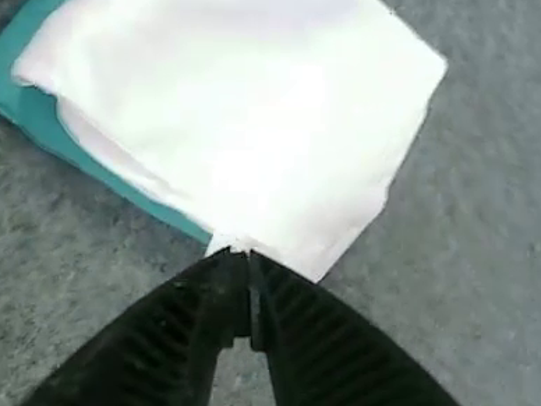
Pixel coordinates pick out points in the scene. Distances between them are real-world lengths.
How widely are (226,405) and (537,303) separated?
246 mm

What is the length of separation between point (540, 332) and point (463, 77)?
0.634 ft

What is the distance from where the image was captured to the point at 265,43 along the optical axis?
270 mm

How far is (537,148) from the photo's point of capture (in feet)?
1.436

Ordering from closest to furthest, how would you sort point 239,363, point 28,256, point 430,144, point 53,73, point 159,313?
1. point 159,313
2. point 53,73
3. point 28,256
4. point 239,363
5. point 430,144

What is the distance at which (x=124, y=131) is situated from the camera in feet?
0.797

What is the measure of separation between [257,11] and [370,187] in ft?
0.311

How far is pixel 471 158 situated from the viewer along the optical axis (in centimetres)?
40.6

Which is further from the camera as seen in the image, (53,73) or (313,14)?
(313,14)

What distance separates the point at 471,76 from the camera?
0.401 meters

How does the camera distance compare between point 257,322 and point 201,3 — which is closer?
point 257,322

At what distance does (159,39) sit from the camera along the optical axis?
0.811 feet

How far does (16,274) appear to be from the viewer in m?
0.272

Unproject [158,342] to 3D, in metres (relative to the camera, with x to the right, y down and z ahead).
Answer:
(-0.018, 0.023, 0.106)

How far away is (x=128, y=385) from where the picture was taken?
96 mm

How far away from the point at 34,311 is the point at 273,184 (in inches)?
4.54

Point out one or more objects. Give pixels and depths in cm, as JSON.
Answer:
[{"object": "white shirt", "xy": [232, 66], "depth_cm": 26.3}, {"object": "teal shirt", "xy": [32, 101], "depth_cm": 25.2}]

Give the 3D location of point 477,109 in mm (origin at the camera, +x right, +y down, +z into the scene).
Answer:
(135, -61, 405)
